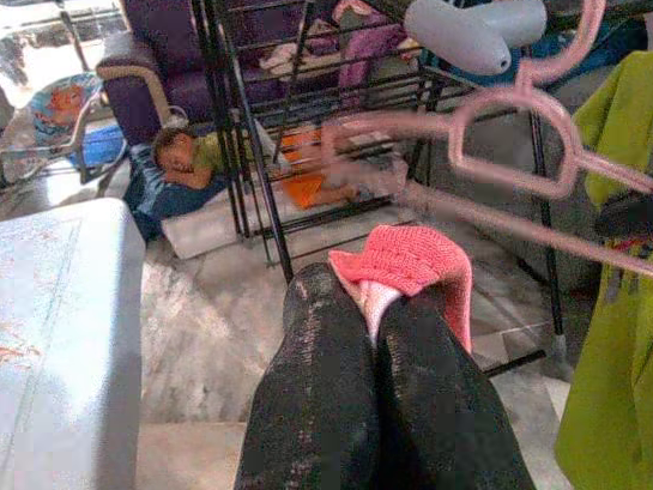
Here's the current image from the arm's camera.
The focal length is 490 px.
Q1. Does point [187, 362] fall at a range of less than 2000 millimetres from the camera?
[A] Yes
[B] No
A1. A

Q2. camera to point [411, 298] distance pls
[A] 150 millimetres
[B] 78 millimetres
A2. B

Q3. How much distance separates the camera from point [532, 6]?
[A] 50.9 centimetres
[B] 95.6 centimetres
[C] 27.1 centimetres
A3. C

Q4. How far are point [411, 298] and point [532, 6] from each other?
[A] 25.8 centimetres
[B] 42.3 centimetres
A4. A

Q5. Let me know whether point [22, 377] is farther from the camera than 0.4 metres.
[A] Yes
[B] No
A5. B

